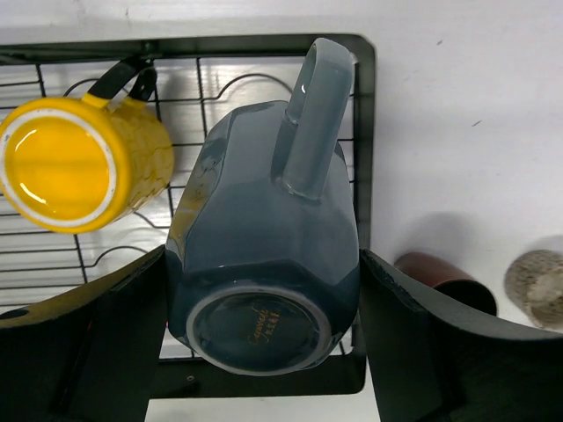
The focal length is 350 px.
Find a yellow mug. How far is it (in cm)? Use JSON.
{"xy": [84, 160], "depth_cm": 20.2}
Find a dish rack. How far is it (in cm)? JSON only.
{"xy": [209, 76], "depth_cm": 28.4}
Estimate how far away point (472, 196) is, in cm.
32.7
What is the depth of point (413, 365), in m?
0.083
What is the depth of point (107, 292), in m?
0.090
